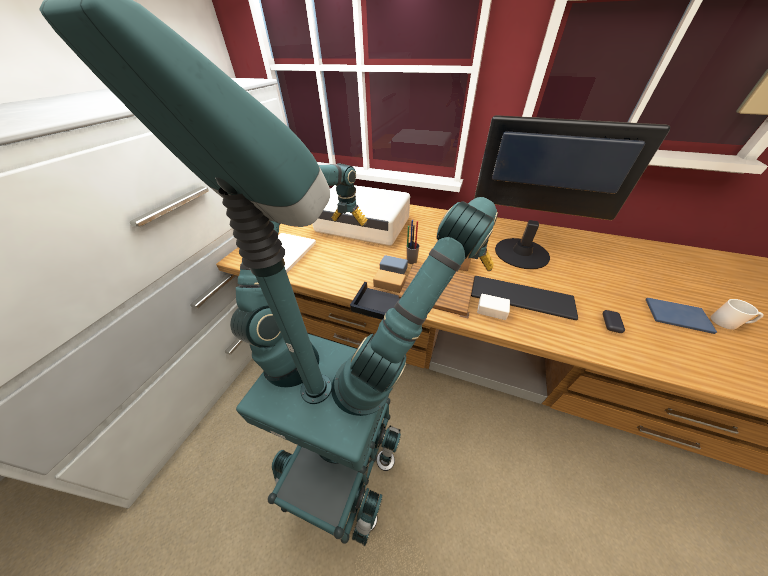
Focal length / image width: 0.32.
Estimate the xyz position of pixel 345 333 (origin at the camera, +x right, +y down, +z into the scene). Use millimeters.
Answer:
(-263, 310, 1852)

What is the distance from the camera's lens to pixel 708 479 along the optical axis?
138.4 cm

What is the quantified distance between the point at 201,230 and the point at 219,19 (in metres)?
1.837

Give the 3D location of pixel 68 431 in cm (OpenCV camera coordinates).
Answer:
(-120.0, 54.6, 103.2)

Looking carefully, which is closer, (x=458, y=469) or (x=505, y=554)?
(x=505, y=554)

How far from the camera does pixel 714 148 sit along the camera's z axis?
154.9 centimetres

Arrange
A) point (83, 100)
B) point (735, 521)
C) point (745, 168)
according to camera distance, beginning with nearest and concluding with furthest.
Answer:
point (83, 100)
point (735, 521)
point (745, 168)

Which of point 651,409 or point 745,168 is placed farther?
point 745,168

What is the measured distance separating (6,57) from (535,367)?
3101 millimetres

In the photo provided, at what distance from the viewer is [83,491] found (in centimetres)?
113.5

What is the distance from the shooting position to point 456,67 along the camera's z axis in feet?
5.361

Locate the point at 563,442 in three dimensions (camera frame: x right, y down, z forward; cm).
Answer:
(100.5, 86.5, 152.0)

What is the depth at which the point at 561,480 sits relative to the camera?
4.566 ft

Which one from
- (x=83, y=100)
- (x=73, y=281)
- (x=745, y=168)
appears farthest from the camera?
(x=745, y=168)

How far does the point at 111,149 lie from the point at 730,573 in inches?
116.97

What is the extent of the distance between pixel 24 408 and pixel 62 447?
0.767 ft

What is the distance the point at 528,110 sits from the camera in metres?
1.640

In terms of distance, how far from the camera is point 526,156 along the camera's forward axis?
115.3 centimetres

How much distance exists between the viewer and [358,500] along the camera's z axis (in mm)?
999

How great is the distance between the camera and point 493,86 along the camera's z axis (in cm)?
170.9

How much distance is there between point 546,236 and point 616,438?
1207 mm

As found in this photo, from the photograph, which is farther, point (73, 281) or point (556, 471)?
point (556, 471)

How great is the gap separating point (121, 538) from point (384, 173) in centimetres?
259.7
